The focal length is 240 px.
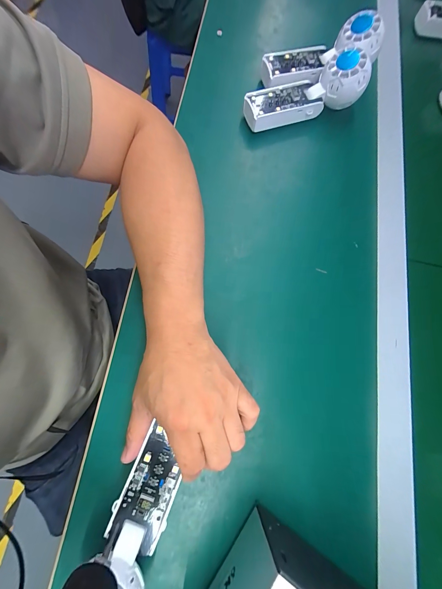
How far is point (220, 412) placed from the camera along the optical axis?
0.199 metres

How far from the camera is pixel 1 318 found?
0.217 metres

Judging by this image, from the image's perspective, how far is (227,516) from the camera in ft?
0.756

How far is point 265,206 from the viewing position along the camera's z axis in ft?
1.055

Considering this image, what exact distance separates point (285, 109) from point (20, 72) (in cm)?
29.9

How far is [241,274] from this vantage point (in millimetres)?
294

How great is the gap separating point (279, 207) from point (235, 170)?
0.092 m

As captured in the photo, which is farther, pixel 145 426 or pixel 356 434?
pixel 356 434

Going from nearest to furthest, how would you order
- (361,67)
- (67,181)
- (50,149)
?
(50,149) → (361,67) → (67,181)

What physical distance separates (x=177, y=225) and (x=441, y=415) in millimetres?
741

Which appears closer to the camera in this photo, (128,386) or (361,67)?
(128,386)

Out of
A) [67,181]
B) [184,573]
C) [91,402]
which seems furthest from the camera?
[67,181]

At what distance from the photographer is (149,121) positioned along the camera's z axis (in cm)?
22.8

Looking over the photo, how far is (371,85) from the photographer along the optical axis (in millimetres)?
328

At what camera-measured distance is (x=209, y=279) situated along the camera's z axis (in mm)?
286

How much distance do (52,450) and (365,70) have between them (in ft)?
2.369

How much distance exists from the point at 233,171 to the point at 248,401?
0.310 meters

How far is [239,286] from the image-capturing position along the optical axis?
29.1 cm

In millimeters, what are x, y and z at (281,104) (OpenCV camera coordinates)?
(85, -265, 333)

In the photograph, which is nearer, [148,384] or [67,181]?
[148,384]

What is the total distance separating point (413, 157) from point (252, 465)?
2.097ft

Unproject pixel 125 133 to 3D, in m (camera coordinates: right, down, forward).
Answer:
(-0.092, -0.154, 0.229)

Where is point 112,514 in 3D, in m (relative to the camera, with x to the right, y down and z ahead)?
(-0.095, 0.193, 0.209)
